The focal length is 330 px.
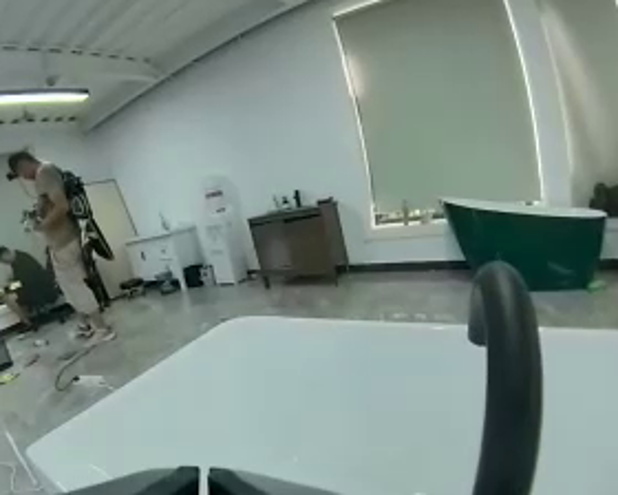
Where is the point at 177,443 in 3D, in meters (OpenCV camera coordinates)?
(-0.294, 0.471, 0.669)

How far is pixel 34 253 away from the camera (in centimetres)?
385.6

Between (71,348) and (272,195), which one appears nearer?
(71,348)

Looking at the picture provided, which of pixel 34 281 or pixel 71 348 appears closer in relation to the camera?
pixel 71 348

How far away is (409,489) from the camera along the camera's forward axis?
2.489 ft

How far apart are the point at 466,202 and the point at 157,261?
3.62 m

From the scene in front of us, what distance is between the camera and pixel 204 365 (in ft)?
2.81

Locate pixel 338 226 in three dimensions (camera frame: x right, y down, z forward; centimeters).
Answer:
(31.0, -21.7, 359.4)

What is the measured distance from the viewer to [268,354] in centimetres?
100.4

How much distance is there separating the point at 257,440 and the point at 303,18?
3.89 m

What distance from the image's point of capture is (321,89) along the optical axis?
3509 millimetres

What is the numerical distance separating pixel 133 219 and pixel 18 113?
2350 millimetres

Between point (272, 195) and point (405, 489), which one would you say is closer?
point (405, 489)

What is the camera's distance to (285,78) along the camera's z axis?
11.725ft

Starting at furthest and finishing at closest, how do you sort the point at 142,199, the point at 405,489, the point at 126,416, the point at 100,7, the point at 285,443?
the point at 142,199
the point at 100,7
the point at 285,443
the point at 405,489
the point at 126,416

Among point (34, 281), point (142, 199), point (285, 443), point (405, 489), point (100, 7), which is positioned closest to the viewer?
point (405, 489)

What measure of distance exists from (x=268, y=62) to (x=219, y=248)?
7.179 feet

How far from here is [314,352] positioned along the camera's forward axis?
3.101 feet

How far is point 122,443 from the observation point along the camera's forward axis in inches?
21.07

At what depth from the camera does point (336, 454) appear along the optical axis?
0.85 metres

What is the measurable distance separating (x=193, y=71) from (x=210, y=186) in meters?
1.49

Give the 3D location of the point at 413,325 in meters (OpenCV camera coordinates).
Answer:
(0.268, 0.189, 0.851)

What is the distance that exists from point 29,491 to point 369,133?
3.86m
